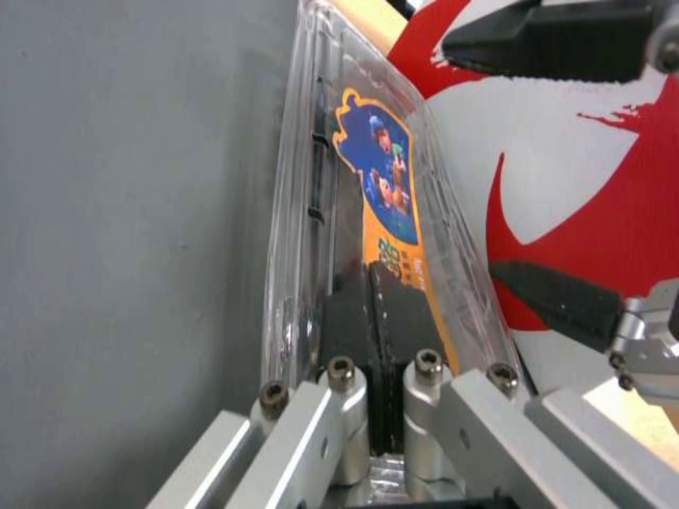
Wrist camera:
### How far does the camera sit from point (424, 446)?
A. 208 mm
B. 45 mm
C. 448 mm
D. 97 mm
D

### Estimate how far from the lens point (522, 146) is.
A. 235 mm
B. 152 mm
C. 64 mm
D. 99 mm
A

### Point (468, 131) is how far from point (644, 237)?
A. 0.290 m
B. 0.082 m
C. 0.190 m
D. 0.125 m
D

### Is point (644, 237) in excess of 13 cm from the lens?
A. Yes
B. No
A

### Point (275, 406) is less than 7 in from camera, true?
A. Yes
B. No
A

